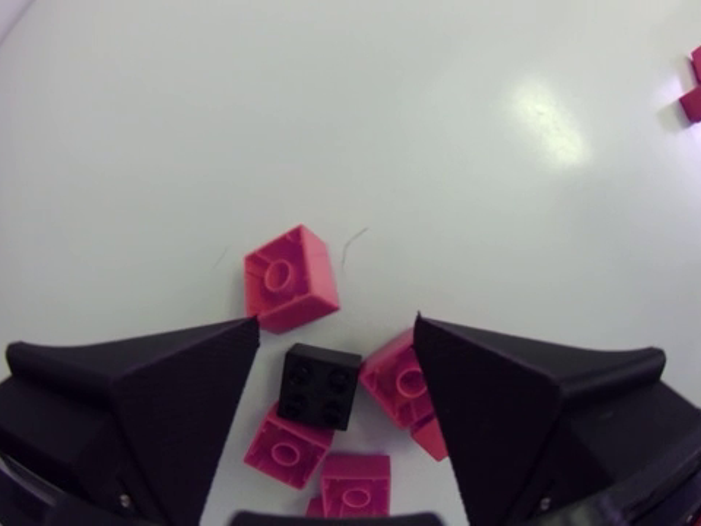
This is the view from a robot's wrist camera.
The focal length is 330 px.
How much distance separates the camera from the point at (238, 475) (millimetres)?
154
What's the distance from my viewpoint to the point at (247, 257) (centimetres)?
13.8
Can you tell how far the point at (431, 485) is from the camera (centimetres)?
14.5
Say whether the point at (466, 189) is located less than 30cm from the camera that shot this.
yes
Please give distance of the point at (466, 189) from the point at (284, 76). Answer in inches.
4.3
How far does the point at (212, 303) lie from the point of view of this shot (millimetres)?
154
